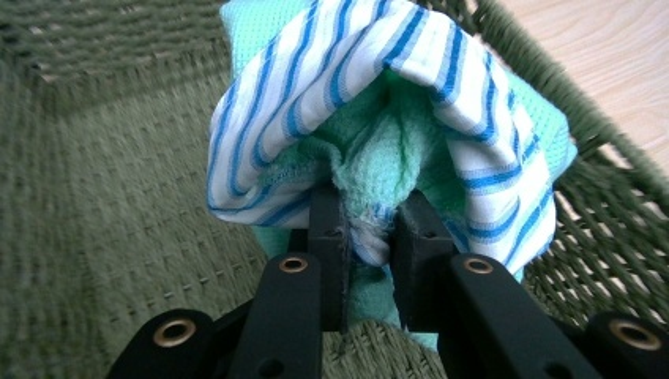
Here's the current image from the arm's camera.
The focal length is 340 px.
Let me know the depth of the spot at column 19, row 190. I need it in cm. About 18.0 cm
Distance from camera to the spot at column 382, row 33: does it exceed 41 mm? Yes
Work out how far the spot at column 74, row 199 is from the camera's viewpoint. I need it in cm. About 22.7 cm
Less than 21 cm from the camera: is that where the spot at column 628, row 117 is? No
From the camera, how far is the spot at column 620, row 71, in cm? About 33.3 cm
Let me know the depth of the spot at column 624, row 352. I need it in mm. About 53 mm
